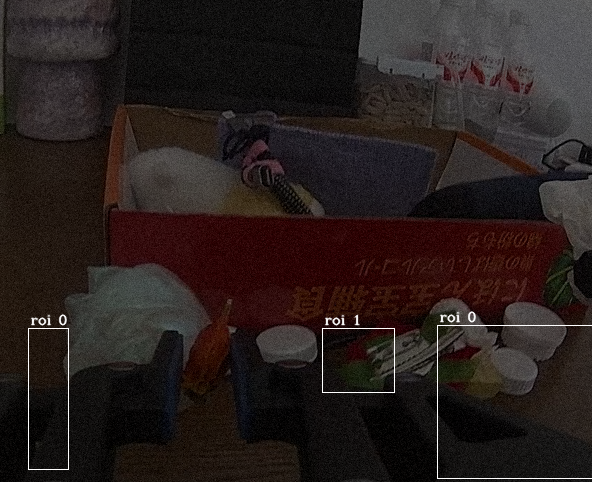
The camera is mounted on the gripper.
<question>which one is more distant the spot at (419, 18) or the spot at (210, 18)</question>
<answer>the spot at (419, 18)</answer>
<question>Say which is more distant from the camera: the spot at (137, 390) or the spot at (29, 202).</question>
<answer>the spot at (29, 202)</answer>
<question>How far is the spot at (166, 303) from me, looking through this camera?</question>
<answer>~7.6 in</answer>
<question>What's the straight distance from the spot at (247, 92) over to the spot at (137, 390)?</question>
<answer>~20.0 in</answer>
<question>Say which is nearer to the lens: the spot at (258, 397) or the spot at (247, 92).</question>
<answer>the spot at (258, 397)</answer>
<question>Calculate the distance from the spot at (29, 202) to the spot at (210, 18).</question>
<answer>~11.1 in</answer>
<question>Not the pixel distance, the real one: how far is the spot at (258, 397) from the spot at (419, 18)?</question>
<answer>~27.4 in</answer>
